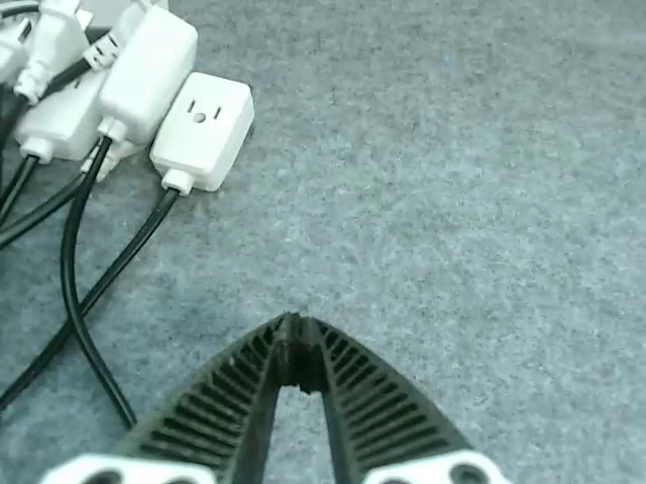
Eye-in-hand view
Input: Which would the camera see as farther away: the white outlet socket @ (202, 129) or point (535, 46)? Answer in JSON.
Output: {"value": "point (535, 46)"}
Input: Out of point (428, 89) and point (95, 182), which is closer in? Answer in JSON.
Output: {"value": "point (95, 182)"}
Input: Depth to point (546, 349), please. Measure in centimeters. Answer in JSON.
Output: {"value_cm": 17.7}
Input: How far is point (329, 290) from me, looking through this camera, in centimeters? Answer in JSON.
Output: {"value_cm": 17.9}
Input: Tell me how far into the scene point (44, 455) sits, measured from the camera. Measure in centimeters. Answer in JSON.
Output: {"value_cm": 14.3}
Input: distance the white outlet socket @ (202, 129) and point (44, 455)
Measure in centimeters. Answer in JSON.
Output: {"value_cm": 12.7}
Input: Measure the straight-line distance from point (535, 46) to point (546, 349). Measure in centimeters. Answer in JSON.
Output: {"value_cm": 18.1}
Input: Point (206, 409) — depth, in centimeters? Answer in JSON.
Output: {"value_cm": 8.9}
